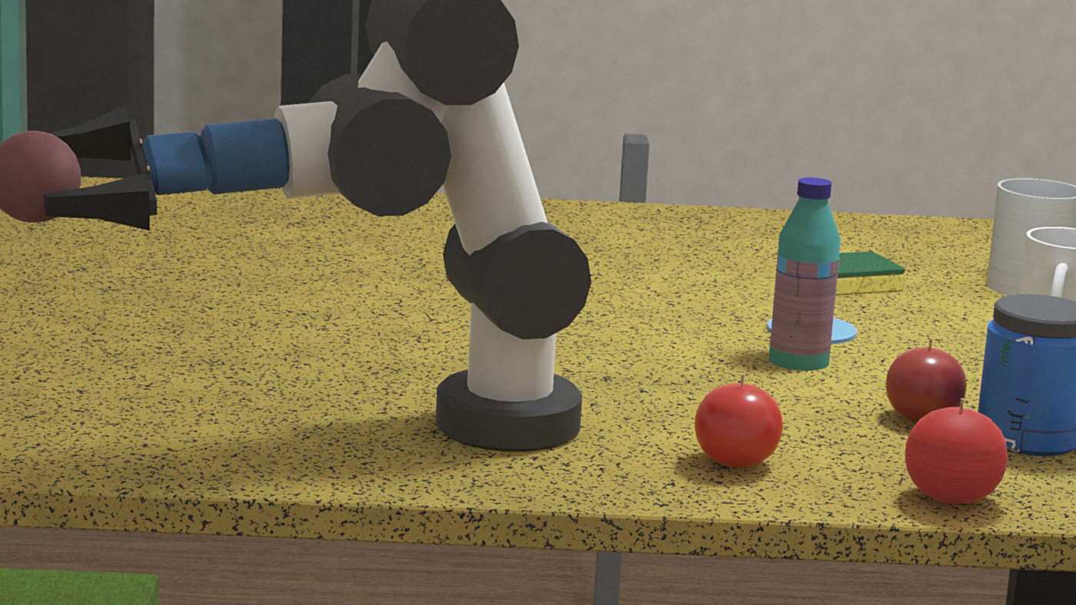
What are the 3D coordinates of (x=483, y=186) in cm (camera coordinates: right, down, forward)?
(-4.2, -8.9, 166.4)

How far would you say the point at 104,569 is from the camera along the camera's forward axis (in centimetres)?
363.4

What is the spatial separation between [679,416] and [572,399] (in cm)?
12.2

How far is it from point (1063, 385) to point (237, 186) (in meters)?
0.68

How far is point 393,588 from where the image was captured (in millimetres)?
3619

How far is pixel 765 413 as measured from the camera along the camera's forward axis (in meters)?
1.68

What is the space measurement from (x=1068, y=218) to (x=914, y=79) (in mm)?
2827

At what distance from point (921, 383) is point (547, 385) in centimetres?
31.7

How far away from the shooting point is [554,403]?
1.73 meters

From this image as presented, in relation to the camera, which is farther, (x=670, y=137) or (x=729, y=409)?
(x=670, y=137)

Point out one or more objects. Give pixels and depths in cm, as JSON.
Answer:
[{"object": "bottle", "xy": [805, 281], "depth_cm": 193.0}, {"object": "ball", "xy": [34, 173], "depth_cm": 153.6}]

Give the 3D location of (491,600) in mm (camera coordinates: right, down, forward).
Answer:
(-77, 495, 3595)

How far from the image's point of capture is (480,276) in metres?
1.68

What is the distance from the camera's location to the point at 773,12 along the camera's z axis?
4864mm

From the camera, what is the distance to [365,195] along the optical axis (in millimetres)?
1597

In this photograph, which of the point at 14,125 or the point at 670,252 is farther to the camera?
the point at 14,125

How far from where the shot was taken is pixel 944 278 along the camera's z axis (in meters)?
2.29
